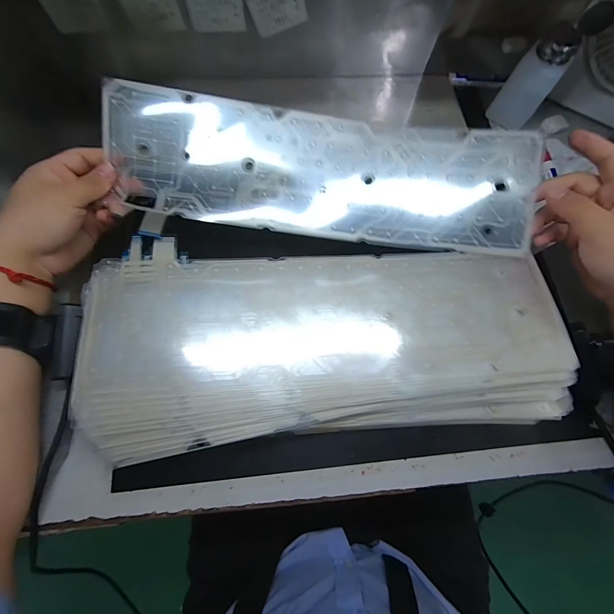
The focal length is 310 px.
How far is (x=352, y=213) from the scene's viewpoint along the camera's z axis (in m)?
0.32

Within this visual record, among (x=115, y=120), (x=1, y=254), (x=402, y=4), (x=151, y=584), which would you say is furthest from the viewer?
(x=151, y=584)

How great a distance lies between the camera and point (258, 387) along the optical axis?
10.43 inches

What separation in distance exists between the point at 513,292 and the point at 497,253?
0.137ft

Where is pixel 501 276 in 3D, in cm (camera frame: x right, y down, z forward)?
(19.4, -3.0, 30.6)

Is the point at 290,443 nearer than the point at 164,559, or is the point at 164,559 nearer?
the point at 290,443

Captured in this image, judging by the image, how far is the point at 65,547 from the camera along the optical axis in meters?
0.40

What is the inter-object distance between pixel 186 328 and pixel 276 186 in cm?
16.9

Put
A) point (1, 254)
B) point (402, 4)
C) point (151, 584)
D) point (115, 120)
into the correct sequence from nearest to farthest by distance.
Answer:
point (1, 254), point (115, 120), point (402, 4), point (151, 584)

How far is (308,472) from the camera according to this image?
11.28 inches

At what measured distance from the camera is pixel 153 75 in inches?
15.34

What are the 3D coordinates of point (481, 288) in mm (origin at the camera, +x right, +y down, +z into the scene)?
(172, -18, 303)

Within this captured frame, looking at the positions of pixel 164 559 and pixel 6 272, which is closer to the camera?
pixel 6 272

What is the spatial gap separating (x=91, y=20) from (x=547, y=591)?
980 millimetres

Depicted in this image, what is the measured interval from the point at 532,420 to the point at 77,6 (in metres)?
0.64

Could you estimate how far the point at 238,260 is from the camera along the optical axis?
30.3 centimetres

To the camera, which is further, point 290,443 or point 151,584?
point 151,584

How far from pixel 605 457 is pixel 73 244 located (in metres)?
0.57

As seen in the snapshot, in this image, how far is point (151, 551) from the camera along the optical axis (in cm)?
48.6

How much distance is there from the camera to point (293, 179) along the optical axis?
31.9 cm

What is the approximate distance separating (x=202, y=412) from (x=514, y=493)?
1.848 ft

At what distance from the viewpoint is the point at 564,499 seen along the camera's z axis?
482 mm

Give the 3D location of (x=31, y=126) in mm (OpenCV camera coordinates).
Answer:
(-308, -201, 342)
